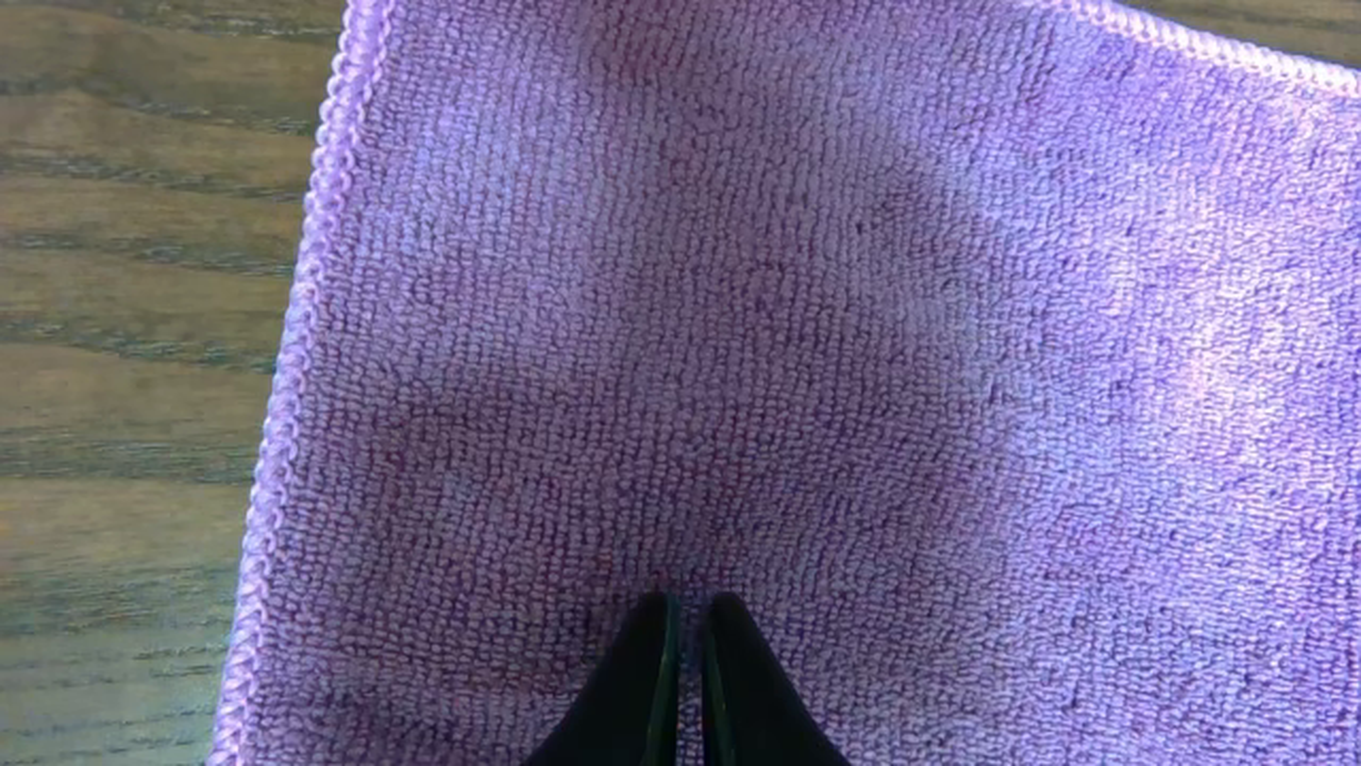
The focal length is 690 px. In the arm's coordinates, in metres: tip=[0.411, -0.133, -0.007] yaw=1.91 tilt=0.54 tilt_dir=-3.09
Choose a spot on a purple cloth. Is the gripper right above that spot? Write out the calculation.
Purple cloth: at (824, 309)
Going straight down, the gripper lands at: (677, 627)
Error right in the image ~ 0.020 m
Error up in the image ~ 0.046 m
Image right, in the arm's axes = (cos(yaw), sin(yaw)) = (cos(1.91), sin(1.91)) = (-0.333, 0.943)
Image up, in the arm's axes = (-sin(yaw), cos(yaw)) = (-0.943, -0.333)
Move = error right * image right + error up * image up = 0.020 * (-0.333, 0.943) + 0.046 * (-0.943, -0.333) = (-0.050, 0.004) m
New position = tip + move = (0.411, -0.133) + (-0.050, 0.004) = (0.361, -0.129) m
Distance to move = sqrt((-0.050)**2 + 0.004**2) = 0.050 m
Lined up (within 0.02 m)? 0.050 >= 0.02, so no
